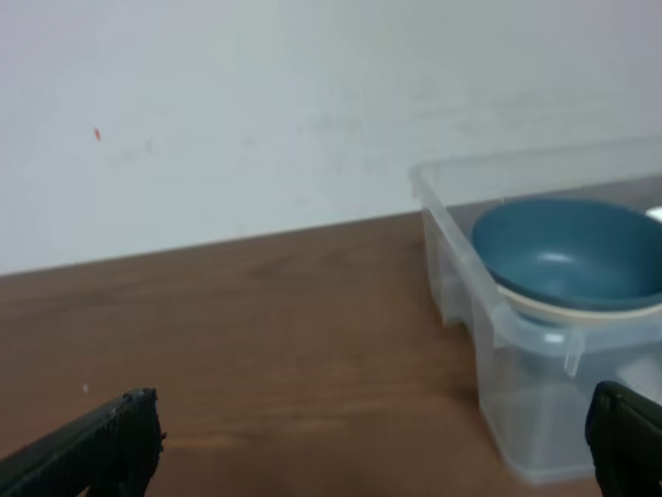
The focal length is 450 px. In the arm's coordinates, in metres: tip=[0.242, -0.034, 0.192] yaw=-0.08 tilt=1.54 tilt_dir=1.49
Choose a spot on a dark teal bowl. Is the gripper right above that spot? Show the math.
Dark teal bowl: pixel (584, 254)
Where the gripper would land: below the picture
Gap right in the picture ≈ 0.199 m
Gap up in the picture ≈ 0.302 m
Picture right, in the arm's axes = (cos(yaw), sin(yaw)) = (cos(-0.08), sin(-0.08)) = (0.997, -0.080)
Picture up, in the arm's axes = (-sin(yaw), cos(yaw)) = (0.080, 0.997)
Move = gap right × picture right + gap up × picture up = 0.199 × (0.997, -0.080) + 0.302 × (0.080, 0.997) = (0.223, 0.285) m
Goal = tip + move = (0.242, -0.034) + (0.223, 0.285) = (0.465, 0.251) m
Length of the move = √(0.223² + 0.285²) = 0.362 m
Lined up (within 0.02 m)? 0.362 ≥ 0.02, so no
